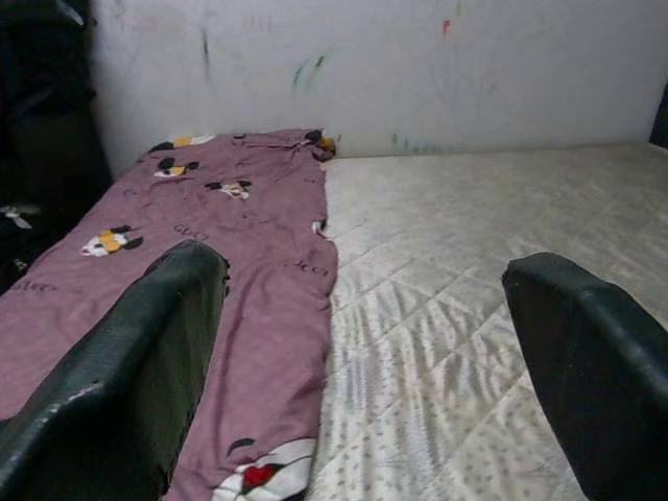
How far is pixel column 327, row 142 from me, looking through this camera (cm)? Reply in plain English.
Somewhere near 140 centimeters.

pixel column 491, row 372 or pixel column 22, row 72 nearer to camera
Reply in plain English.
Pixel column 491, row 372 is closer.

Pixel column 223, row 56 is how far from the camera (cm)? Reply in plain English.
The camera is 132 centimeters from pixel column 223, row 56.

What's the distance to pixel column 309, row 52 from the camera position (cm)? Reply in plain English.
132 centimeters or so.

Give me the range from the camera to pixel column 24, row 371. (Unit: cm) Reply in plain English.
64 centimeters.

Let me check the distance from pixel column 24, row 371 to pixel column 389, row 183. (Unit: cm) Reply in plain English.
Somewhere around 94 centimeters.

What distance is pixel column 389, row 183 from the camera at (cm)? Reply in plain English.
Its depth is about 124 centimeters.

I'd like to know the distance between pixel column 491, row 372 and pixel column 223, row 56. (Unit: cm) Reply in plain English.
I get 119 centimeters.

